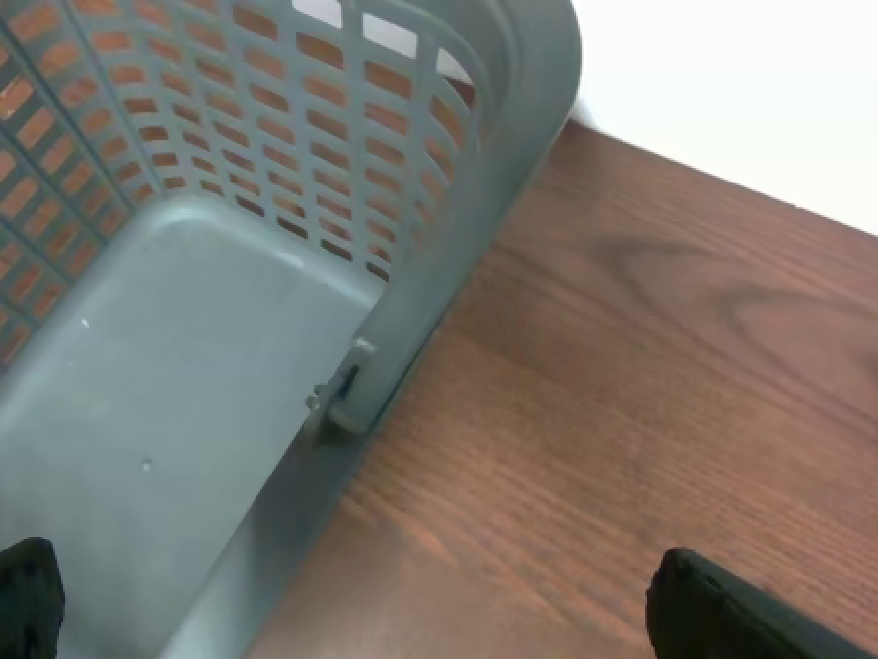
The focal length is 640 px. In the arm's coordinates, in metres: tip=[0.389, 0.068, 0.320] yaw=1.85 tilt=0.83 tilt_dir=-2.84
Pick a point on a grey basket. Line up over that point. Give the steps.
Grey basket: at (182, 190)
Spot straight below the gripper: (376, 599)
Gap right in the picture ≈ -0.139 m
Gap up in the picture ≈ 0.273 m
Picture right, in the arm's axes = (cos(yaw), sin(yaw)) = (cos(1.85), sin(1.85)) = (-0.276, 0.961)
Picture up, in the arm's axes = (-sin(yaw), cos(yaw)) = (-0.961, -0.276)
Move = gap right × picture right + gap up × picture up = -0.139 × (-0.276, 0.961) + 0.273 × (-0.961, -0.276) = (-0.224, -0.209) m
Goal = tip + move = (0.389, 0.068) + (-0.224, -0.209) = (0.165, -0.141) m
Distance to move = √((-0.224)² + (-0.209)²) = 0.306 m
Lined up before the move (within 0.02 m)? 0.306 ≥ 0.02, so no
